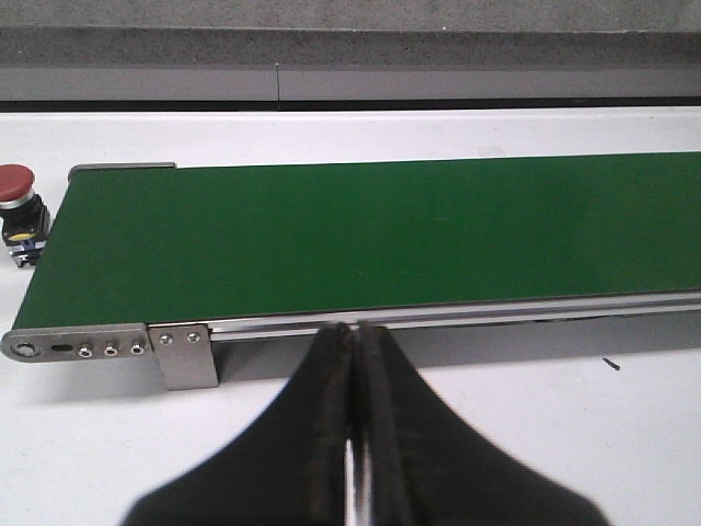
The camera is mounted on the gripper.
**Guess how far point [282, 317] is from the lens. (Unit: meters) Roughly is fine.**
0.32 m.

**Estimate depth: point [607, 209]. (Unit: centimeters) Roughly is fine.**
41 cm.

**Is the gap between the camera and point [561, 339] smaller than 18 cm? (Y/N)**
N.

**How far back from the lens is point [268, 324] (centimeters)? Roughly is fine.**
32 cm.

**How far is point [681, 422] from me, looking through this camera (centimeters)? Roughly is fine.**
36 cm.

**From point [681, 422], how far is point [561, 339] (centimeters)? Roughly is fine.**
9 cm.

